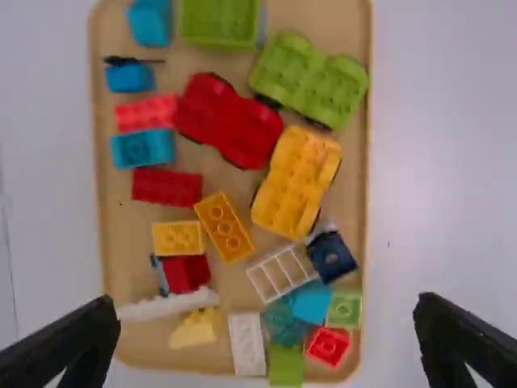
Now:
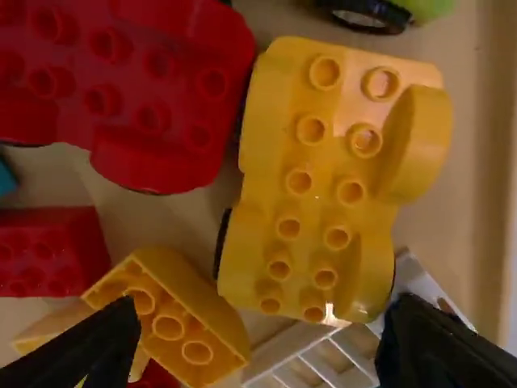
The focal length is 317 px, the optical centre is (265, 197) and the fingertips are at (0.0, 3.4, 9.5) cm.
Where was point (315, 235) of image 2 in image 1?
[292, 193]
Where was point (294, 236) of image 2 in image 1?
[285, 191]
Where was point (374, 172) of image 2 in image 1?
[314, 175]
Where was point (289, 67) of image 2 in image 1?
[293, 135]
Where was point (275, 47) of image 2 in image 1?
[288, 128]
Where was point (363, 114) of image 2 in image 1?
[313, 155]
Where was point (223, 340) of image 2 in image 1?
[246, 235]
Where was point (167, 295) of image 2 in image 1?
[229, 211]
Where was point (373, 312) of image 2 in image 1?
[306, 231]
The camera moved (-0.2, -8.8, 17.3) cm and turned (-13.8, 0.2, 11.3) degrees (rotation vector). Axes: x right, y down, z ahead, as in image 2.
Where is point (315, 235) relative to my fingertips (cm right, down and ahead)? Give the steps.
Match in image 1: (292, 193)
Lens distortion: small
Without the rotation = (292, 193) rotated by (13.8, -0.2, -11.3) degrees = (283, 110)
Shift in y = 110 - 235 = -125 px
Pixels from centre = 110 - 197 = -87 px
Depth = (focal length * move down - pixels from centre * move ahead) / shift = (317 * (-8.8) - (-87) * 17.3) / (-125) = (-2789.6 - (-1505.1)) / (-125) = -1284.5 / (-125) = 10.3 cm
Right of the camera = (x - centre x) * depth / focal length = (315 - 265) * 10.3 / 317 = 1.6 cm
Down from the camera = (y - centre y) * depth / focal length = (235 - 197) * 10.3 / 317 = 1.2 cm
From the fingertips = (right, down, depth) - fingertips = (1.6, 1.2, 10.3) - (0.0, 3.4, 9.5) = (1.6, -2.2, 0.8) cm
Between the fingers? no
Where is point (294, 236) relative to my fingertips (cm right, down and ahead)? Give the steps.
Match in image 1: (285, 191)
Lens distortion: small
Without the rotation = (285, 191) rotated by (13.8, -0.2, -11.3) degrees = (275, 109)
Shift in y = 109 - 236 = -127 px
Pixels from centre = 109 - 197 = -88 px
Depth = (focal length * move down - pixels from centre * move ahead) / shift = (317 * (-8.8) - (-88) * 17.3) / (-127) = (-2789.6 - (-1522.4)) / (-127) = -1267.2 / (-127) = 10.0 cm
Right of the camera = (x - centre x) * depth / focal length = (294 - 265) * 10.0 / 317 = 0.9 cm
Down from the camera = (y - centre y) * depth / focal length = (236 - 197) * 10.0 / 317 = 1.2 cm
From the fingertips = (right, down, depth) - fingertips = (0.9, 1.2, 10.0) - (0.0, 3.4, 9.5) = (0.9, -2.2, 0.5) cm
Between the fingers? maybe
